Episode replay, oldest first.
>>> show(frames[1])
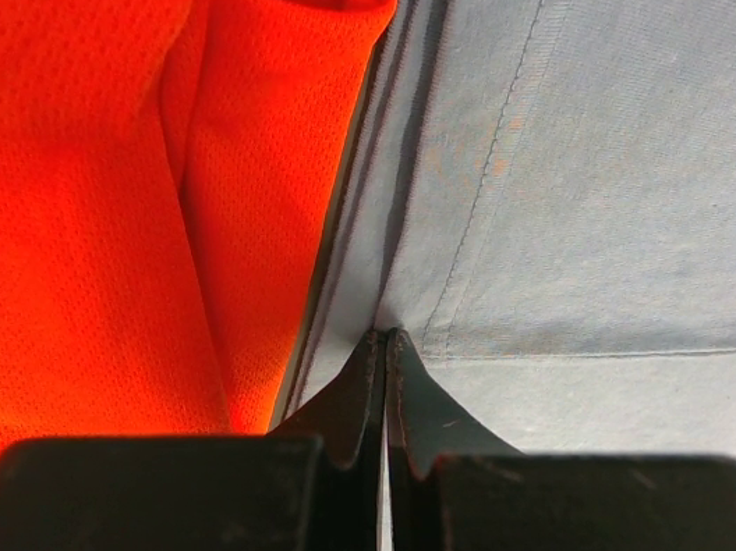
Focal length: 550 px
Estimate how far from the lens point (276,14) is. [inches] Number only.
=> 2.9
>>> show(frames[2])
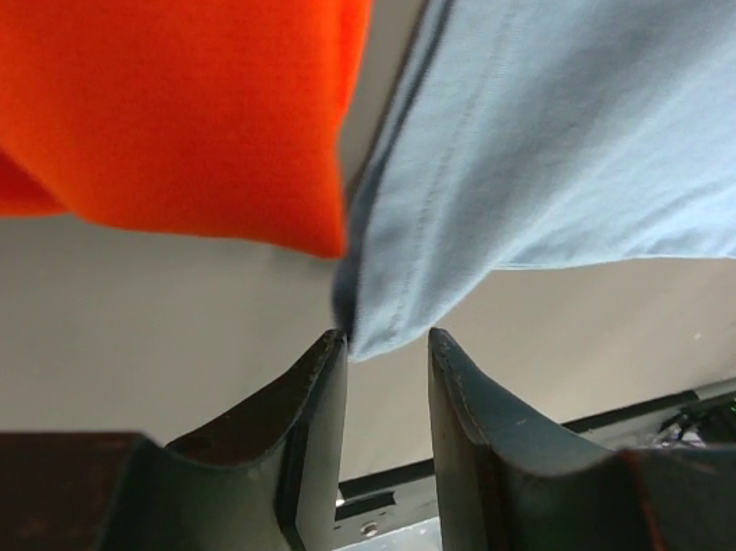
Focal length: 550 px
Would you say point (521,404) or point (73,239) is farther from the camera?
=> point (73,239)
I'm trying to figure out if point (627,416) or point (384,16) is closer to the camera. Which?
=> point (384,16)
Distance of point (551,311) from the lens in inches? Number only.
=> 10.6
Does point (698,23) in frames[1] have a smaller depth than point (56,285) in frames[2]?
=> yes
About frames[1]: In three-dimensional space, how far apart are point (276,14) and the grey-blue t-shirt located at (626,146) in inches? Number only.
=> 3.3
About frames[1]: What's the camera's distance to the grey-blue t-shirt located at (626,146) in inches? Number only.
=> 4.7
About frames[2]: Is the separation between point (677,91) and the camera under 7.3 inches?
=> yes
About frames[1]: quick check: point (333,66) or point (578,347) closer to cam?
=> point (333,66)
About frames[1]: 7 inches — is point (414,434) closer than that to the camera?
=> yes
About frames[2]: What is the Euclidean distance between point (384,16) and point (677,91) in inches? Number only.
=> 3.3
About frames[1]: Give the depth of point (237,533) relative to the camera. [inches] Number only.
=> 1.2
